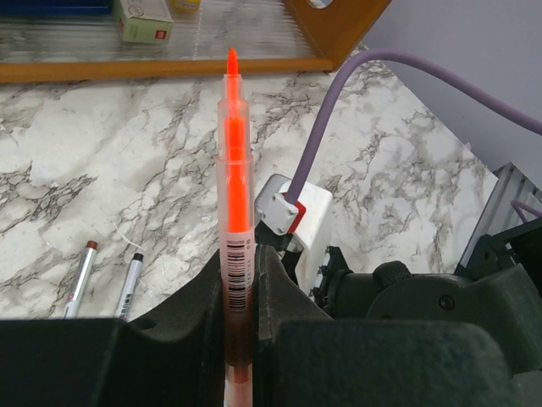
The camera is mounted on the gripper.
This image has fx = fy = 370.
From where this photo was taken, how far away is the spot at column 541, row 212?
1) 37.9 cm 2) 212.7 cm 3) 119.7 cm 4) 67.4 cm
4
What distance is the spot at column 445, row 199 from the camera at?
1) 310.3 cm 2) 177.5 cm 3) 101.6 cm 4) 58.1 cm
4
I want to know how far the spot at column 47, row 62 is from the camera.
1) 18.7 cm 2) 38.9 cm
2
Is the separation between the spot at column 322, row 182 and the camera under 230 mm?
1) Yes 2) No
2
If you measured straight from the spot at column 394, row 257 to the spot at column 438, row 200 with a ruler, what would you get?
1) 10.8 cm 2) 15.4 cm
2
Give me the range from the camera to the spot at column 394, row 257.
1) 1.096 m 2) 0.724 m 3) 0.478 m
3
